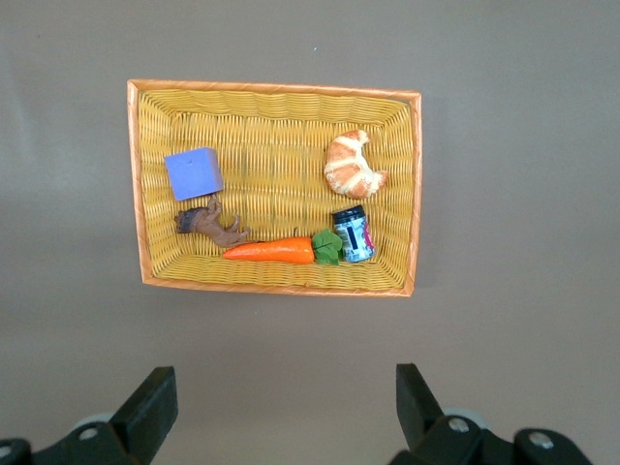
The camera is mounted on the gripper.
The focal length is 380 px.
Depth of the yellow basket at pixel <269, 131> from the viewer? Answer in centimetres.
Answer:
56.1 centimetres
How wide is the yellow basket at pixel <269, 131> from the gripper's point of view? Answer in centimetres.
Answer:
39.7 centimetres
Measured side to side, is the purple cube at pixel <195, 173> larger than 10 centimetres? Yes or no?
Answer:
no
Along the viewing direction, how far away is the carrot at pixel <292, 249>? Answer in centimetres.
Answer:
56.0 centimetres
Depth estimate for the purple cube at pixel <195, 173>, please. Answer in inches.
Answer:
20.2 inches
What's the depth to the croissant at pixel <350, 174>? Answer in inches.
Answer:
20.8 inches
